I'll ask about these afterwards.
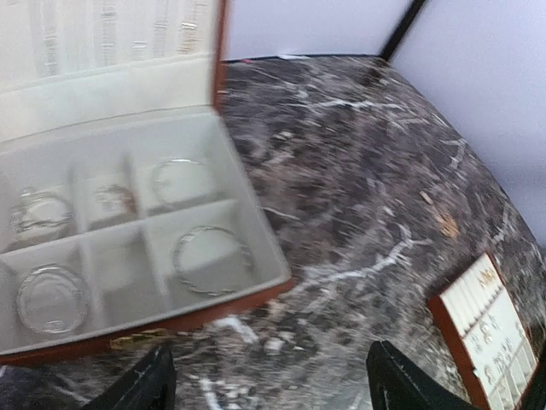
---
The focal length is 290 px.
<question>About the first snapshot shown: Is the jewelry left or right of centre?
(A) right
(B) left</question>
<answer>B</answer>
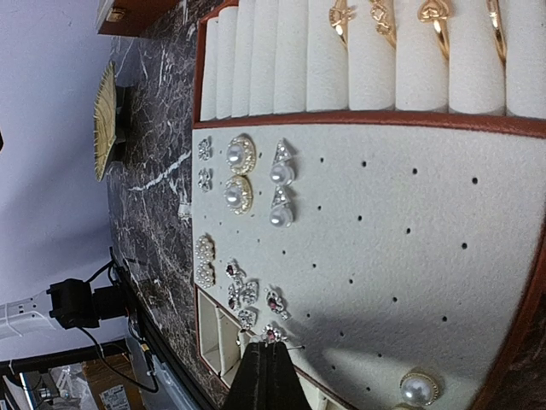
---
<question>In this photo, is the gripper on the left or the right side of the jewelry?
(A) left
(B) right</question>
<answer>A</answer>
